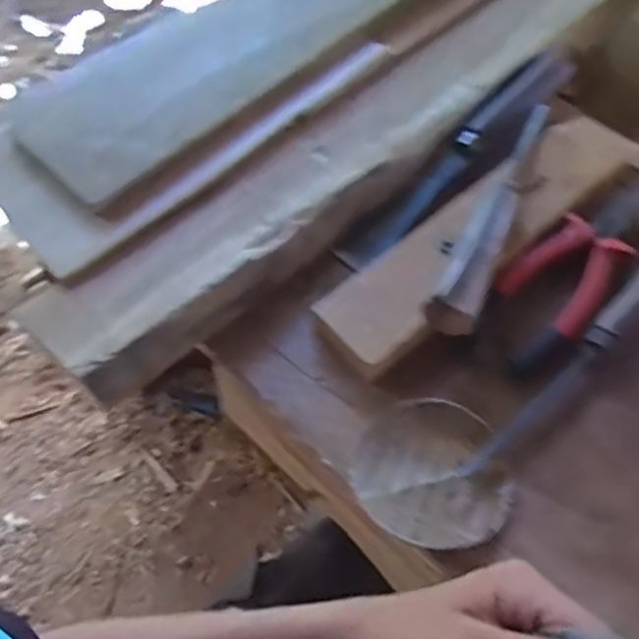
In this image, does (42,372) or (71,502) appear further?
(42,372)

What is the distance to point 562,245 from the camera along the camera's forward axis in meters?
0.474

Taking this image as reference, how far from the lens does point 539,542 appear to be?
15.09 inches

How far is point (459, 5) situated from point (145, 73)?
10.82 inches

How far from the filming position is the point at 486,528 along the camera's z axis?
38.3 centimetres

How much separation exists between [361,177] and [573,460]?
0.793ft

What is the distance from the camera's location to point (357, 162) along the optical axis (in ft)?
1.625

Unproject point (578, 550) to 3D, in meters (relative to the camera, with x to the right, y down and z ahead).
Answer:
(0.147, 0.131, 0.381)

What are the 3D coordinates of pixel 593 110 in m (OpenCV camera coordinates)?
(0.363, -0.277, 0.888)

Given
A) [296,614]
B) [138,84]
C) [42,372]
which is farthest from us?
[42,372]

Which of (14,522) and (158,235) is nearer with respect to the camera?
(158,235)

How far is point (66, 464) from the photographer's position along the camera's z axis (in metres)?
1.246

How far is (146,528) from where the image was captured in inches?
44.81

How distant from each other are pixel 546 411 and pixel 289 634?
213 millimetres

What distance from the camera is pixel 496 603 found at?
11.00 inches

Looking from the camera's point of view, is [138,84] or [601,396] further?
[138,84]

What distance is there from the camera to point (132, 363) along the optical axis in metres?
0.417

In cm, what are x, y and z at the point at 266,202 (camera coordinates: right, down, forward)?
(-3.7, -8.3, 47.4)

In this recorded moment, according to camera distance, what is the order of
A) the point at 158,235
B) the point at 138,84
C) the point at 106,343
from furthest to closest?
1. the point at 138,84
2. the point at 158,235
3. the point at 106,343

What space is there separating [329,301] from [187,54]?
0.785 ft

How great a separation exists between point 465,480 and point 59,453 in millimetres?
1049

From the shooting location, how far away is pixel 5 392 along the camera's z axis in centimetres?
142.6
